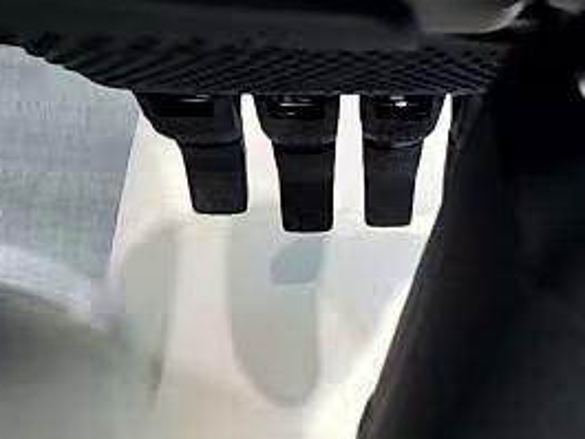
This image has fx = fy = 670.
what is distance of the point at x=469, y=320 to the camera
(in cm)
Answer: 6.3 centimeters
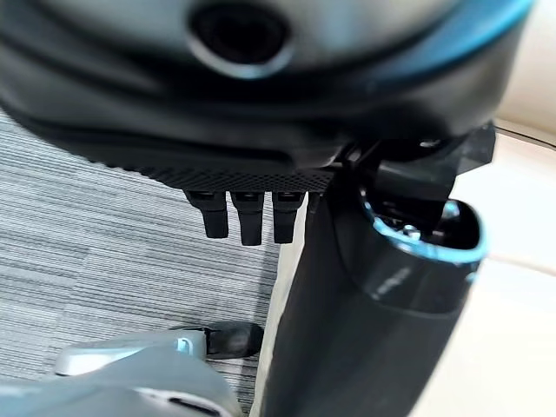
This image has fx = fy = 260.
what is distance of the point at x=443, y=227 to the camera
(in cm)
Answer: 5.9 centimeters
